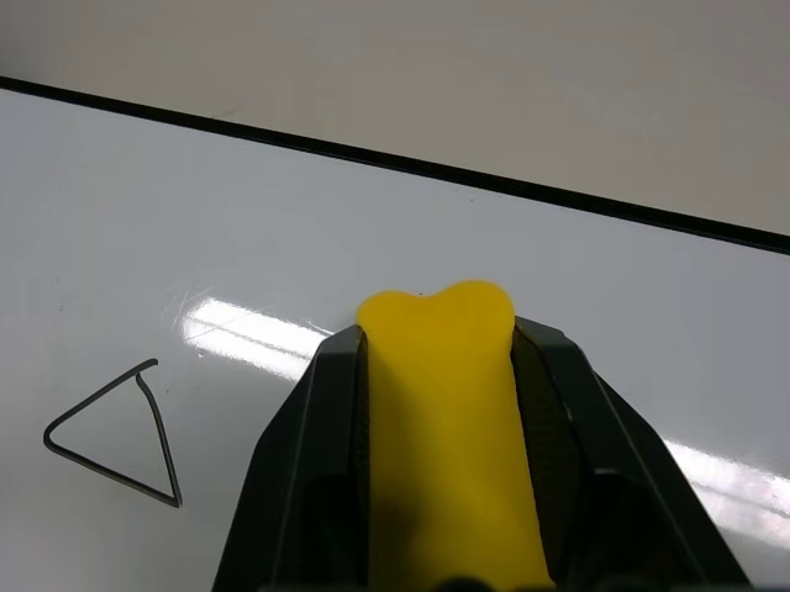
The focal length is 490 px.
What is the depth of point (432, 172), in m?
0.144
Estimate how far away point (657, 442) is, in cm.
6.5
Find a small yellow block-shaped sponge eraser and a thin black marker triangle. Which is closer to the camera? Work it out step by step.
Small yellow block-shaped sponge eraser: pixel (453, 514), depth ~ 8.0 cm
Thin black marker triangle: pixel (174, 500), depth ~ 11.6 cm
Comparison: 8.0 < 11.6
Closer to the camera: small yellow block-shaped sponge eraser
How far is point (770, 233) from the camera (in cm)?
12.7
